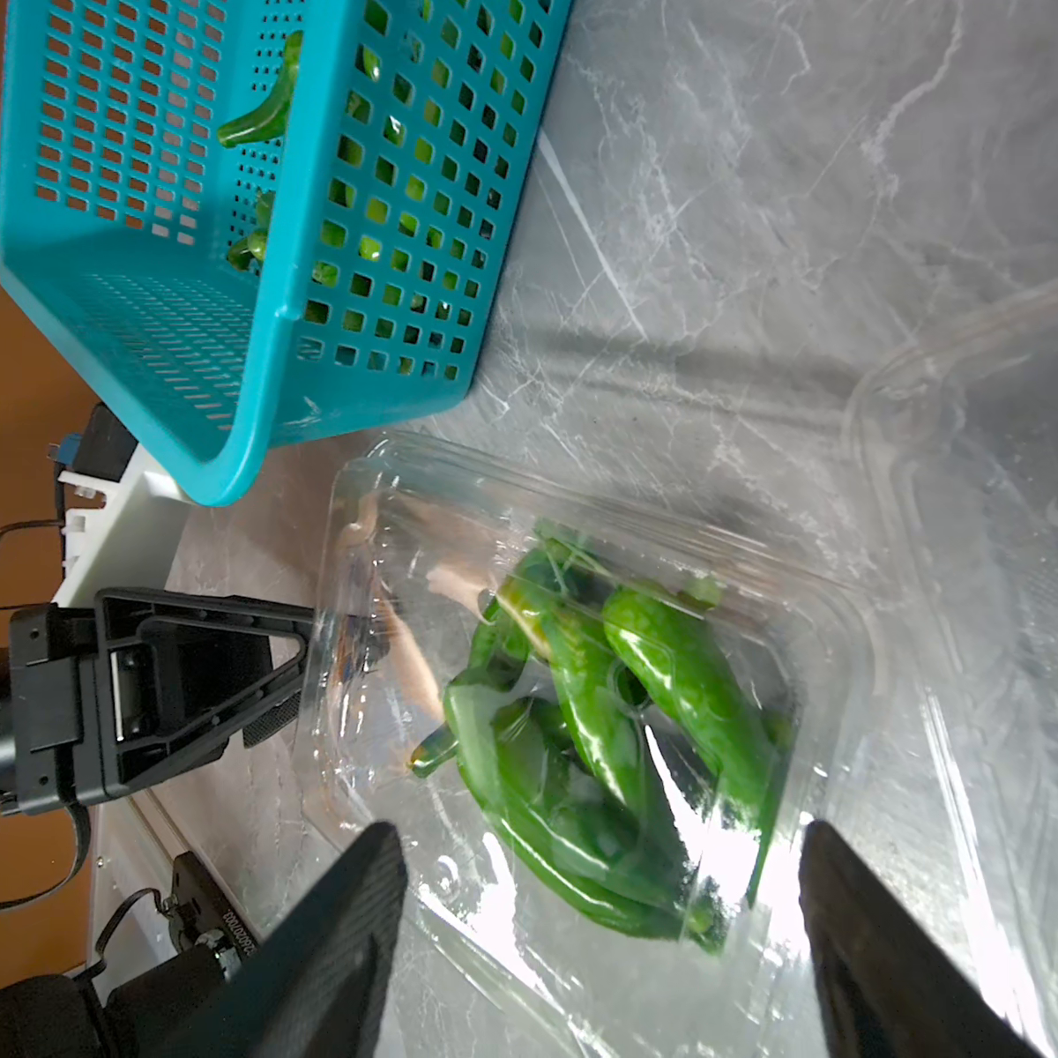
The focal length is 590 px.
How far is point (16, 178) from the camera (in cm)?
33.1
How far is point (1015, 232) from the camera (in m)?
0.148
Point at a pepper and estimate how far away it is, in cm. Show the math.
Position in the image: (664, 644)
Edges: (673, 719), (733, 675)
Span in pixels = sqrt((733 - 673)^2 + (719 - 675)^2) = 74 px
Actual span ≈ 2.1 cm
Distance = focal length * actual span / span in pixels = 590 * 2.1 / 74 = 16.7 cm
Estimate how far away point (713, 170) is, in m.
0.195
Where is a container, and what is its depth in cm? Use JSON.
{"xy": [588, 1004], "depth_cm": 22.3}
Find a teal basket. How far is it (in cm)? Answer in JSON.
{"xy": [376, 332], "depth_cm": 20.4}
